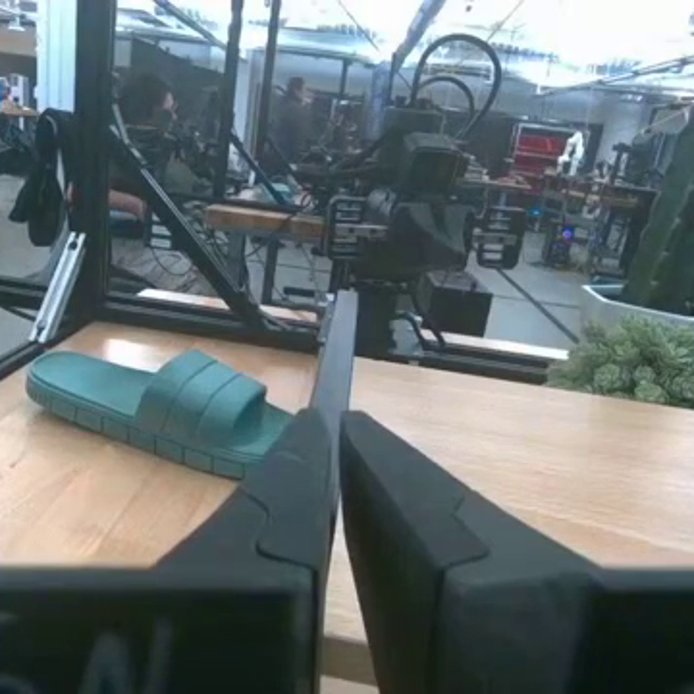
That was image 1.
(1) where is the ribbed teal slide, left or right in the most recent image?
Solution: left
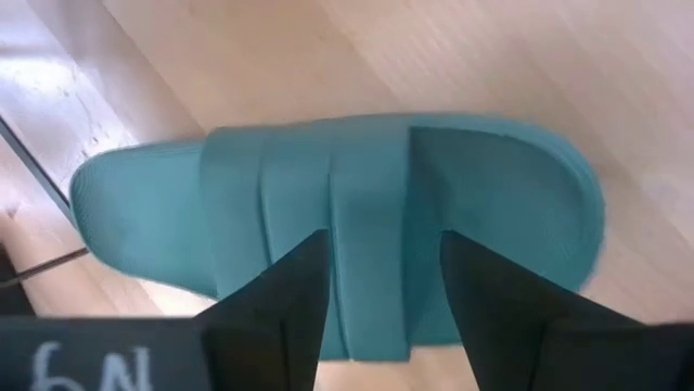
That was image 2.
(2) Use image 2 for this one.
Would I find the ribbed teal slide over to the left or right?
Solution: left
